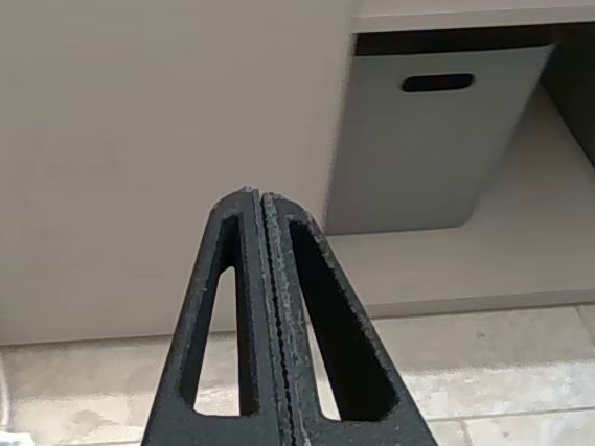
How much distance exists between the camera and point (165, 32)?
51.3 centimetres

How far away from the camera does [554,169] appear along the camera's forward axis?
3.448 feet

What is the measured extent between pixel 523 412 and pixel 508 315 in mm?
136

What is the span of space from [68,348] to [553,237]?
2.151 feet

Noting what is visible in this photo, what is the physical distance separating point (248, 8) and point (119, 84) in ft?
0.391

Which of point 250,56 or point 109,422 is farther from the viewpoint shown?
point 109,422

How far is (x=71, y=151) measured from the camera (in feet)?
1.906

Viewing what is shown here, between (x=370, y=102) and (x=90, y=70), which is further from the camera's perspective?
(x=370, y=102)

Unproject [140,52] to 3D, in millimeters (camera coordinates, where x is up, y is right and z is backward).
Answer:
(133, -124, -521)

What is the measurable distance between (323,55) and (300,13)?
0.149 ft

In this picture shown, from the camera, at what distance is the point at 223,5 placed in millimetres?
507

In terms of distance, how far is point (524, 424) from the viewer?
0.820 m

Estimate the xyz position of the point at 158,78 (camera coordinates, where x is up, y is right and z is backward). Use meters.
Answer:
(0.117, -0.114, -0.542)

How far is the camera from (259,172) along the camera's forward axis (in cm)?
64.0

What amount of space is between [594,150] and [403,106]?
1.425 feet

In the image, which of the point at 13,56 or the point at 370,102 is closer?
the point at 13,56

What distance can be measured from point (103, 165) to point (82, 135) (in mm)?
39

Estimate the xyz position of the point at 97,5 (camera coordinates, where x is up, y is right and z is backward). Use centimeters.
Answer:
(16.0, -14.8, -48.6)

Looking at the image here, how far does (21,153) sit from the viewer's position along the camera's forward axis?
1.870 feet

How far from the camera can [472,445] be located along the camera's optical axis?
794mm

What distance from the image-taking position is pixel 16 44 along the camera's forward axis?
0.494 metres
